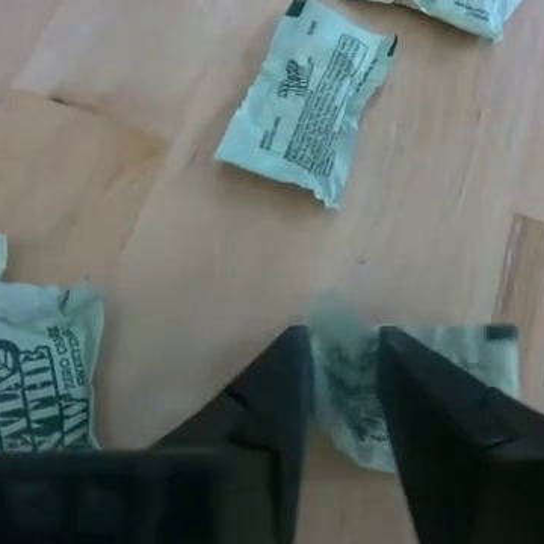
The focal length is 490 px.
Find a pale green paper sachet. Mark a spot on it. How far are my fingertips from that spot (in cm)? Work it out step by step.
Where the fingertips would meet: at (355, 353), depth ≈ 10.9 cm
Pale green paper sachet: at (295, 126), depth ≈ 12.3 cm
Ahead = object depth - fingertip depth = 12.3 - 10.9 = 1.4 cm
Right of the fingertips ≈ -1.4 cm
Down from the fingertips ≈ -5.4 cm
Straight-line distance = √(ahead² + right² + down²) = √(1.4² + (-1.4)² + (-5.4)²) = 5.8 cm
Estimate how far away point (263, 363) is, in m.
0.086
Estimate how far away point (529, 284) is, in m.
0.121
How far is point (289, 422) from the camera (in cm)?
6.9
